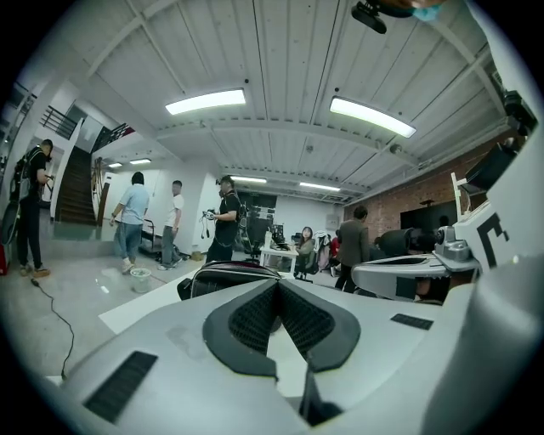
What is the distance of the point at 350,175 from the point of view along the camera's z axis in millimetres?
3076

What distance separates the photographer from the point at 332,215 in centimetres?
457.6

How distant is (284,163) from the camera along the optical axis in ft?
10.626

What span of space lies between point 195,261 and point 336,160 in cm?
416.3

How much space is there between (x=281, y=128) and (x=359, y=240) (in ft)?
6.557

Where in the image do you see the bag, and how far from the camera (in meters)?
[223, 276], 0.280 meters

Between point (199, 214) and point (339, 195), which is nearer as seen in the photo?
point (199, 214)

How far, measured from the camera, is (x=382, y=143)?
1704mm

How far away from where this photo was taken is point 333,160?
8.776 ft

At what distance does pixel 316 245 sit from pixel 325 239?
0.198 metres

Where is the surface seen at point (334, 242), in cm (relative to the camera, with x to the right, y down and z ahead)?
(157.5, 65.7, 316.1)

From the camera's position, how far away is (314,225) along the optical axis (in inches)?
179.96

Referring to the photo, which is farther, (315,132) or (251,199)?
(251,199)

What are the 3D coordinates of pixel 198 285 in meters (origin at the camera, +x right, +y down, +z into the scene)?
(-0.179, 0.160, 0.257)

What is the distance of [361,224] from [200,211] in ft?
11.474

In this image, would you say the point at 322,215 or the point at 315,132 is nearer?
the point at 315,132

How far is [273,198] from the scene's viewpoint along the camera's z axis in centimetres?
463.4

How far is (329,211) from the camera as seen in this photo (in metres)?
4.609
